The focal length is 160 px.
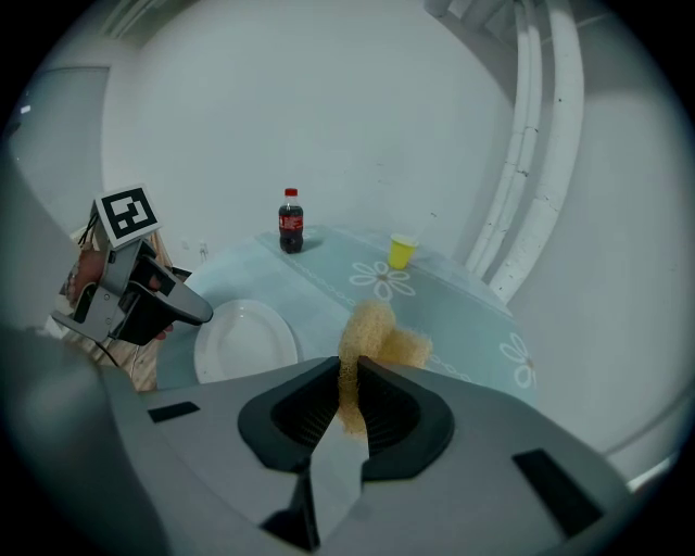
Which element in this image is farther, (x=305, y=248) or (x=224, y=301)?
(x=305, y=248)

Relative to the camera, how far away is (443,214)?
745 millimetres

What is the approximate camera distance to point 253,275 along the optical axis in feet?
1.06

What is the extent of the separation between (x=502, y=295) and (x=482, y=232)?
253mm

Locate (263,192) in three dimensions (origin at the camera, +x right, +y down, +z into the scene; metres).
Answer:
(-0.479, -0.487, 0.806)

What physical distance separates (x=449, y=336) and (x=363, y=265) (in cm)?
25.3

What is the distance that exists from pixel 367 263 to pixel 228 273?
33.5 centimetres

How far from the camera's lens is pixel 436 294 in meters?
0.35

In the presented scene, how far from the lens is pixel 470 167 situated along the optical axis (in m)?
0.60

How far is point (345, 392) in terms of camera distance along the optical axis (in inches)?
3.83

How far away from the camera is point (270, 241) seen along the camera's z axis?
47.0cm

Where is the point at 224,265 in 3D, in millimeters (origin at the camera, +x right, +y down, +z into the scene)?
(-292, -32, 333)

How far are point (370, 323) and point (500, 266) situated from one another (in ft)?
1.78

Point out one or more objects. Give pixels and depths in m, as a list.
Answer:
- yellow sponge (378, 331): 0.120 m

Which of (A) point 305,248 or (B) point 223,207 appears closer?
(A) point 305,248

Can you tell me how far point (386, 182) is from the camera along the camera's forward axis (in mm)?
717

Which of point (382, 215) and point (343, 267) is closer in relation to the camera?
point (343, 267)

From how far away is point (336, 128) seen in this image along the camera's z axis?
609 millimetres
